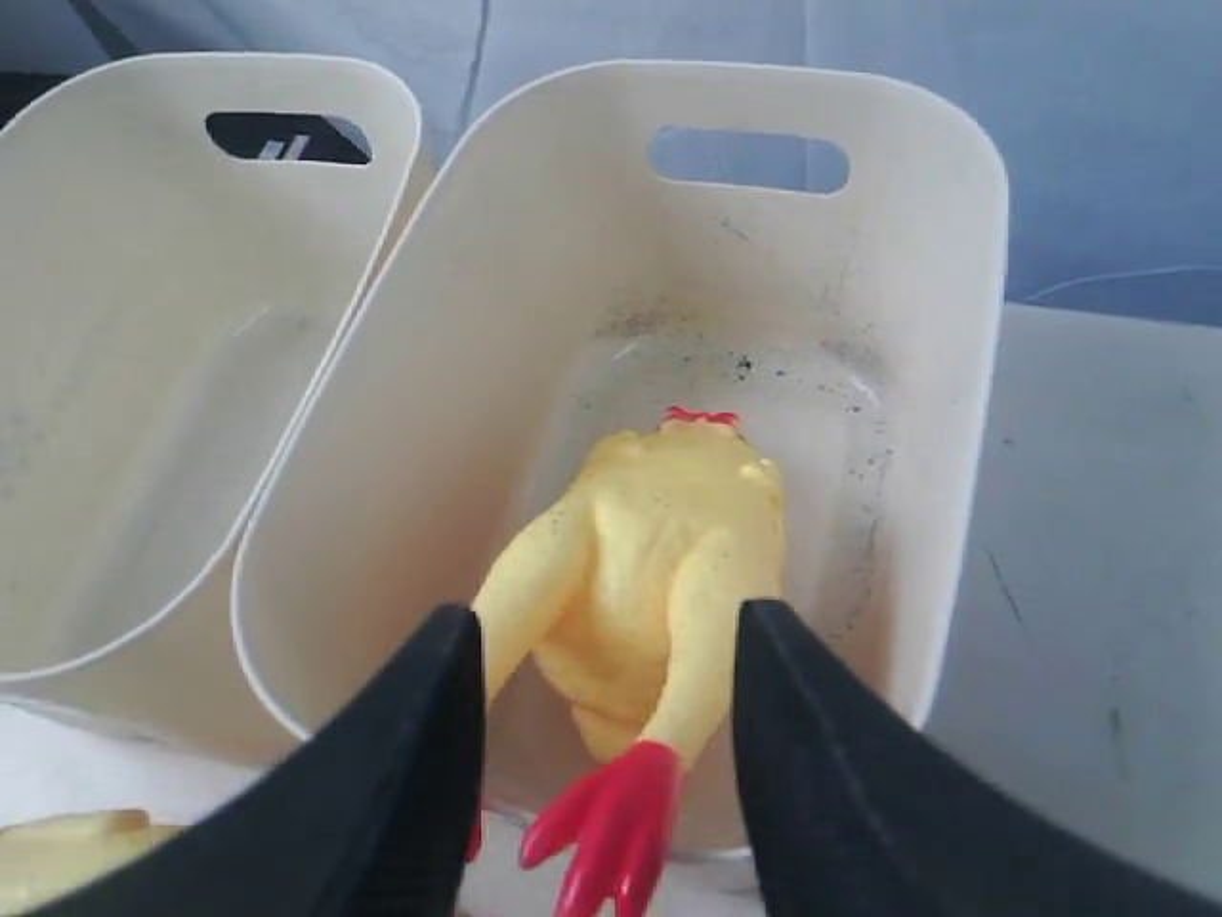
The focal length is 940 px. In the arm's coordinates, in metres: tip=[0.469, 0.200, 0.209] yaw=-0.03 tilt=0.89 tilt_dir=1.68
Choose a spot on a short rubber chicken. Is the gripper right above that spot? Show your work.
Short rubber chicken: at (661, 535)
Spot straight below the gripper: (666, 782)
Offset right in the picture: about -0.005 m
Offset up in the picture: about 0.078 m
Picture right, in the arm's axes = (cos(yaw), sin(yaw)) = (cos(-0.03), sin(-0.03)) = (1.000, -0.030)
Picture up, in the arm's axes = (-sin(yaw), cos(yaw)) = (0.030, 1.000)
Move = offset right * picture right + offset up * picture up = -0.005 * (1.000, -0.030) + 0.078 * (0.030, 1.000) = (-0.003, 0.078) m
New position = tip + move = (0.469, 0.200) + (-0.003, 0.078) = (0.466, 0.278) m
Distance to move = sqrt((-0.003)^2 + 0.078^2) = 0.078 m
Lined up (within 0.02 m)? 0.078 >= 0.02, so no
